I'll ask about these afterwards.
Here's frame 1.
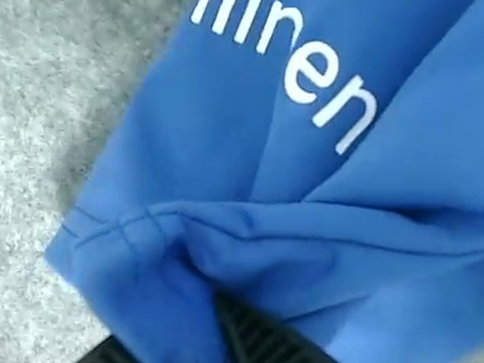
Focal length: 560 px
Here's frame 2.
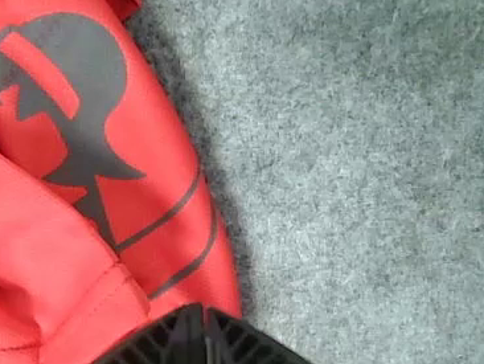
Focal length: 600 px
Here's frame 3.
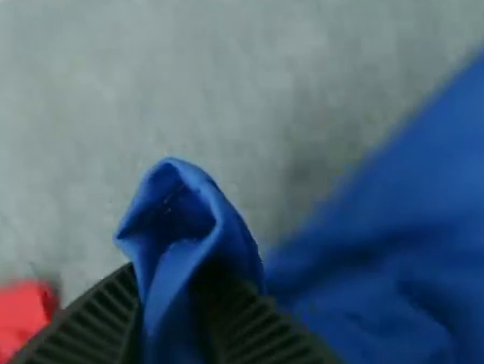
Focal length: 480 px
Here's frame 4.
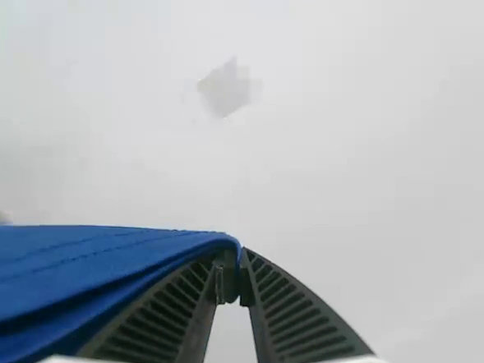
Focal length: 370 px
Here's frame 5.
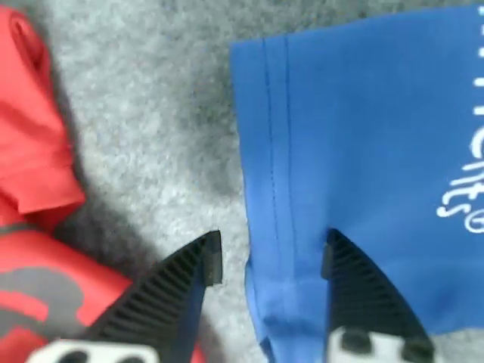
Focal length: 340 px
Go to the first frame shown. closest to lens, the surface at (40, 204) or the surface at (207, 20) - The surface at (207, 20)
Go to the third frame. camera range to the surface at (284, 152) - 25.8cm
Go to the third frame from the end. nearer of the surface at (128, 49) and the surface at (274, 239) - The surface at (274, 239)
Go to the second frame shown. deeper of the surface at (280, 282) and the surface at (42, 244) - The surface at (280, 282)
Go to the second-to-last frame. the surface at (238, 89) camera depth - 45.3cm
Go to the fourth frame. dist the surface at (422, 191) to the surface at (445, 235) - 6.3cm
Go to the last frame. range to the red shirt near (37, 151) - 10.5cm
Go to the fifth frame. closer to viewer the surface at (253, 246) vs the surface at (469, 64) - The surface at (469, 64)
